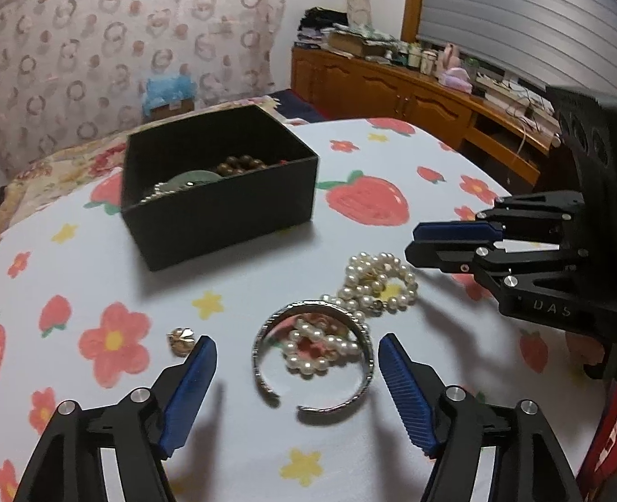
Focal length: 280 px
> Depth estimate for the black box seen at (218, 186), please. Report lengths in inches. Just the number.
5.9
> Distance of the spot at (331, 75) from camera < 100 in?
yes
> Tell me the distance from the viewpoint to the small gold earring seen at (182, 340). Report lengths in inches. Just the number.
5.3
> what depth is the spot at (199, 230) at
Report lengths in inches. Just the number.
6.5
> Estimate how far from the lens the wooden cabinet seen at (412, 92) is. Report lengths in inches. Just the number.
46.6
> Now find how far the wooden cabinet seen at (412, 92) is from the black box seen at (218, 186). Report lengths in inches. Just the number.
55.9
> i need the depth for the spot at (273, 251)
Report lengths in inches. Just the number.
7.5
